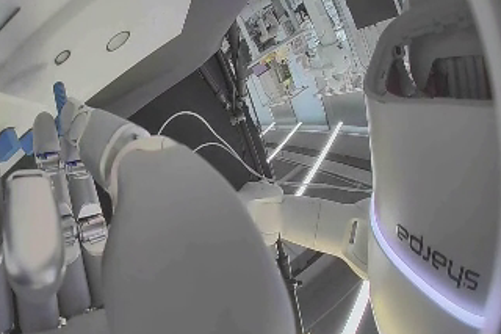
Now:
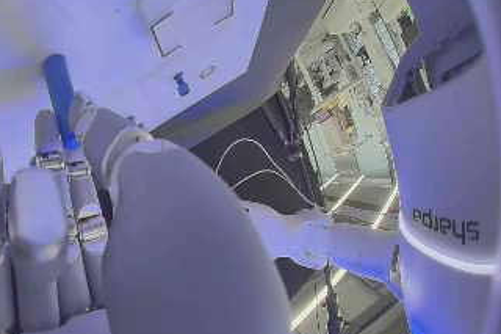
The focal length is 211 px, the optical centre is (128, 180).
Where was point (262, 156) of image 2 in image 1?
[202, 122]
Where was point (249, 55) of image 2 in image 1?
[185, 12]
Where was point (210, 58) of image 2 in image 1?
[120, 22]
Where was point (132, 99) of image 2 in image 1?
out of view
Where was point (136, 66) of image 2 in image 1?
out of view
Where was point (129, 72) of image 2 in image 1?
out of view
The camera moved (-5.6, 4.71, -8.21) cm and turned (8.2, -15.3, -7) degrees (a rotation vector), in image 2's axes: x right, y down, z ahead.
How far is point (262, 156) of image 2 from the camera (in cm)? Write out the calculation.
In image 1: (202, 122)
Lens distortion: too large to triangulate
Estimated depth ≈ 66.9 cm
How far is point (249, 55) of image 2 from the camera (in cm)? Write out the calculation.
In image 1: (185, 12)
Lens distortion: too large to triangulate
Estimated depth ≈ 26.6 cm
